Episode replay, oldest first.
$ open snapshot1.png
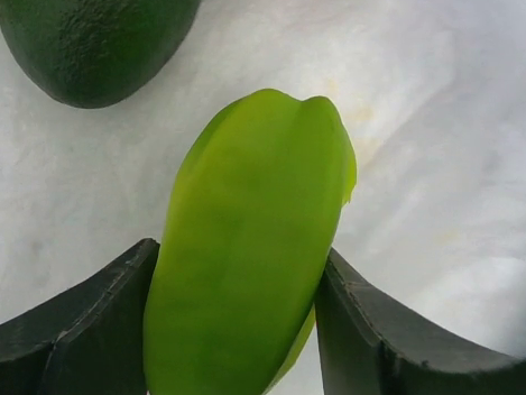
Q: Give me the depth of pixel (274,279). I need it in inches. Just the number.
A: 4
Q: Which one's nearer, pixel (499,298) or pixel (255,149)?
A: pixel (255,149)
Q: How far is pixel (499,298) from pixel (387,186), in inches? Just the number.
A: 4
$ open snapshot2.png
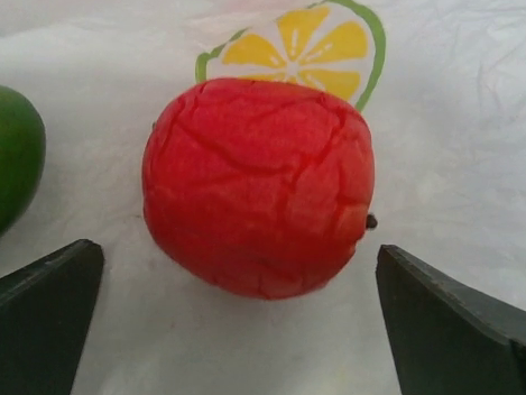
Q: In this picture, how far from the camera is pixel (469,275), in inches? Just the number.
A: 8
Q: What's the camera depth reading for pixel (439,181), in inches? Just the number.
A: 8
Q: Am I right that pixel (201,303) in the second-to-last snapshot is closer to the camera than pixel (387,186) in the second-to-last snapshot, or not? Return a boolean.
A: true
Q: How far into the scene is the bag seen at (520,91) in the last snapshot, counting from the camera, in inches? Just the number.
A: 9
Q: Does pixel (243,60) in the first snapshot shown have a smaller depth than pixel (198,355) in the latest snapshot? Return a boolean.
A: false
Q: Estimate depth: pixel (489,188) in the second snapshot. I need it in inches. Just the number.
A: 8
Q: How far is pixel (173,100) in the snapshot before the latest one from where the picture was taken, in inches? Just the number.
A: 7
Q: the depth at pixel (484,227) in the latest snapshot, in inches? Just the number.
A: 8
